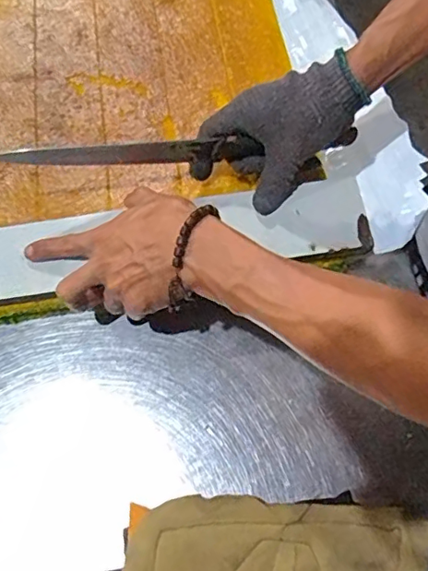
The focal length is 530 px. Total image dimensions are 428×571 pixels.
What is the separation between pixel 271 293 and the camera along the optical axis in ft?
1.169

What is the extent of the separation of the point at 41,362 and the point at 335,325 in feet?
0.939

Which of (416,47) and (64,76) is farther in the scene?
(64,76)

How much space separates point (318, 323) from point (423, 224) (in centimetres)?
23.6

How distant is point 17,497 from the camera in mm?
455

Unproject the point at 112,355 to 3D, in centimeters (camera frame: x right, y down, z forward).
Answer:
(-9.7, 6.6, 49.3)

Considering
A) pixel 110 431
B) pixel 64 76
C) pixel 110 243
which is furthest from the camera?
pixel 64 76

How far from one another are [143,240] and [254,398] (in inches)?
7.19

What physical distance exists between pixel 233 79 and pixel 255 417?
35.9 cm

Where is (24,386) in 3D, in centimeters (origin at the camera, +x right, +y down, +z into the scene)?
(-17.7, 9.3, 48.2)

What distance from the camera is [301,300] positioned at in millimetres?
347

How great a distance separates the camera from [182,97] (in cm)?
57.1

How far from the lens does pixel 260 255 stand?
1.193 ft

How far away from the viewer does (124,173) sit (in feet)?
1.729

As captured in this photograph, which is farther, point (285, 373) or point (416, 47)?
point (285, 373)

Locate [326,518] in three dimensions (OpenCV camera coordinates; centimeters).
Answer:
(8.7, 18.5, 43.2)

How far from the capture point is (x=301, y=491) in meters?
0.450

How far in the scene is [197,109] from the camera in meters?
0.564

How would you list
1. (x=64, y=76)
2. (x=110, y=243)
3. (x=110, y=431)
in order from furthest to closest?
1. (x=64, y=76)
2. (x=110, y=431)
3. (x=110, y=243)

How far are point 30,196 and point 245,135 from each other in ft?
0.730

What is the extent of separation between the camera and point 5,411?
474 mm

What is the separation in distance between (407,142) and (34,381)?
0.434m
